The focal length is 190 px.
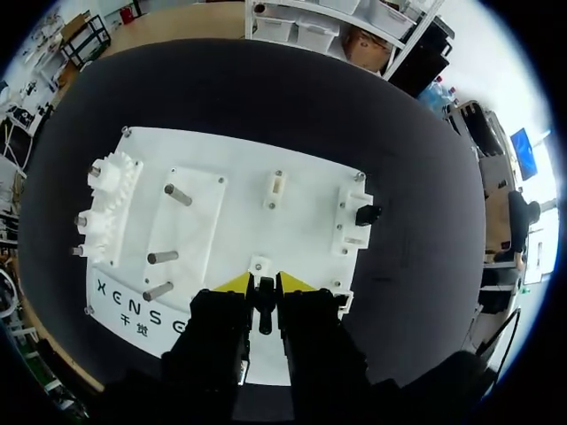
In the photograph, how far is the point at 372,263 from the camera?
178 mm

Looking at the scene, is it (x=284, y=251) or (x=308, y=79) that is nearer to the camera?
(x=284, y=251)

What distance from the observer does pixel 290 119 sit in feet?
0.650

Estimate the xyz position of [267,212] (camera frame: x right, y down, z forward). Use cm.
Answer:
(-0.5, 0.5, 16.8)

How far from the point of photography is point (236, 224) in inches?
6.43

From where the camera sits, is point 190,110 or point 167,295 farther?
point 190,110

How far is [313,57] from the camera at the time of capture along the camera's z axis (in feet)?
0.753

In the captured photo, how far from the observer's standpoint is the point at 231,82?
0.201 metres

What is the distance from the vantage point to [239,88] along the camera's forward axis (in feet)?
0.657

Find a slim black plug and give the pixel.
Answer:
[265,311]

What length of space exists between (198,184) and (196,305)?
11.4 cm

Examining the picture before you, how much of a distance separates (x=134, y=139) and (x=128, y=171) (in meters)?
0.052

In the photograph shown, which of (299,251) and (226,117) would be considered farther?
(226,117)

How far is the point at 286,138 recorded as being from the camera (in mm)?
193

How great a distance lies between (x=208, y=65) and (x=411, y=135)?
0.329 m

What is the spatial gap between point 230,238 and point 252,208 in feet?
0.110

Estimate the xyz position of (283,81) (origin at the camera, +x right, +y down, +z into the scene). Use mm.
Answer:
(13, -167, 210)

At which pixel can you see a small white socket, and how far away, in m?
(260, 265), 0.159 m

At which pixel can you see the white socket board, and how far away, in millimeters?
[221,230], 161 millimeters

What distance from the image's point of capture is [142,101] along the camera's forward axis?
18.4 centimetres
